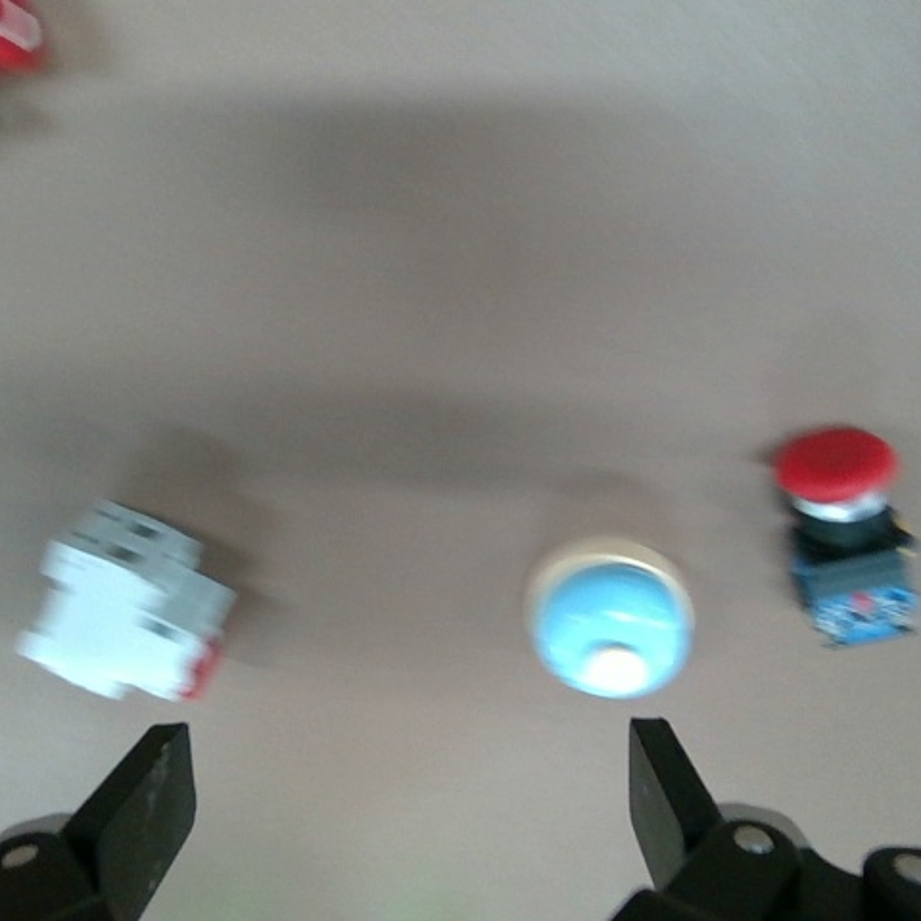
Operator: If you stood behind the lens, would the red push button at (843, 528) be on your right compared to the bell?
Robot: Yes
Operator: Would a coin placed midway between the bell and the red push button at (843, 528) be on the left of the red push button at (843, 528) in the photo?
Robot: Yes
